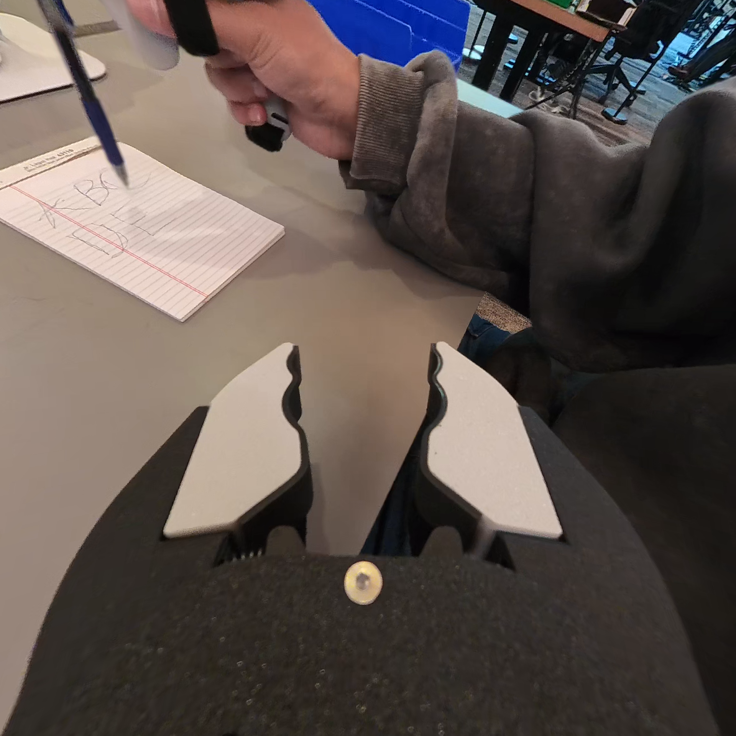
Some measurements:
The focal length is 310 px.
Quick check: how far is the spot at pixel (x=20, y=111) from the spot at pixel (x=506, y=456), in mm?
I'd say 501 mm.
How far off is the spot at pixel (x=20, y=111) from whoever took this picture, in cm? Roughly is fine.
About 29 cm from the camera.
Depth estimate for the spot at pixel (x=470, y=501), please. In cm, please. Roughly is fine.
The camera is 7 cm from the spot at pixel (x=470, y=501).
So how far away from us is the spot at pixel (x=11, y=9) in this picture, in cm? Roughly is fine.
It's 38 cm away.
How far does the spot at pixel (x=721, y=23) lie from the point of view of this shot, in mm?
The spot at pixel (x=721, y=23) sits about 3545 mm away.
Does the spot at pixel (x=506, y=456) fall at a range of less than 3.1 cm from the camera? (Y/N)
N
